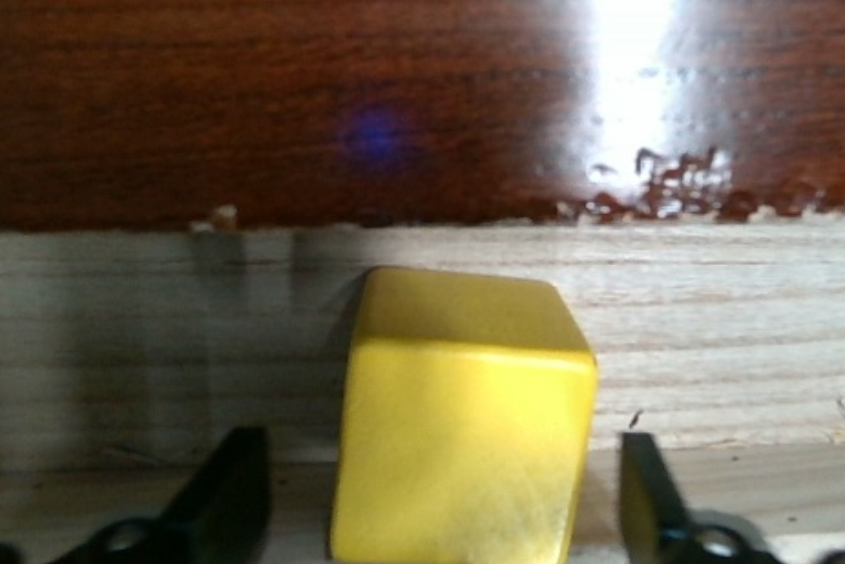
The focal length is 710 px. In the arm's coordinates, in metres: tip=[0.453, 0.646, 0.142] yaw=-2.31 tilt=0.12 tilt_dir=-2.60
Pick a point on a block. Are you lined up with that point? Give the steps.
Block: pixel (464, 424)
Going straight down, the gripper lands at: (449, 458)
Gap right in the image ~ 0.002 m
Gap up in the image ~ 0.020 m
Image right, in the arm's axes = (cos(yaw), sin(yaw)) = (cos(-2.31), sin(-2.31)) = (-0.674, -0.739)
Image up, in the arm's axes = (-sin(yaw), cos(yaw)) = (0.739, -0.674)
Move = gap right * image right + gap up * image up = 0.002 * (-0.674, -0.739) + 0.020 * (0.739, -0.674) = (0.013, -0.015) m
New position = tip + move = (0.453, 0.646) + (0.013, -0.015) = (0.466, 0.631) m
Length of the move = sqrt(0.013**2 + (-0.015)**2) = 0.01985 m
Lined up (within 0.02 m)? 0.01985 < 0.02, so yes
